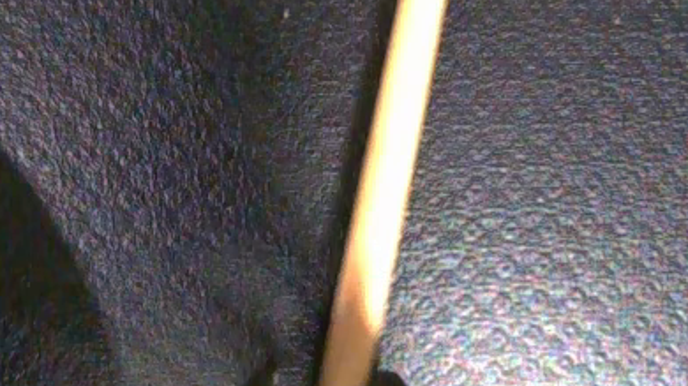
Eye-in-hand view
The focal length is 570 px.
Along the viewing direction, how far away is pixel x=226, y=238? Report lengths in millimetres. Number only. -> 88
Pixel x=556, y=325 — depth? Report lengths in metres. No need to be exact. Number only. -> 0.10
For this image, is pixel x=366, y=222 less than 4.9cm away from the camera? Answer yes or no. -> no
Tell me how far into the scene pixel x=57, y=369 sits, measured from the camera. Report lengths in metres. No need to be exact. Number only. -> 0.09
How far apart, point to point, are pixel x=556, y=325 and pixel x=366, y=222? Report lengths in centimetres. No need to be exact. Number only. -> 4
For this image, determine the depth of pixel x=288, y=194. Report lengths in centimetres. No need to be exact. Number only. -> 9
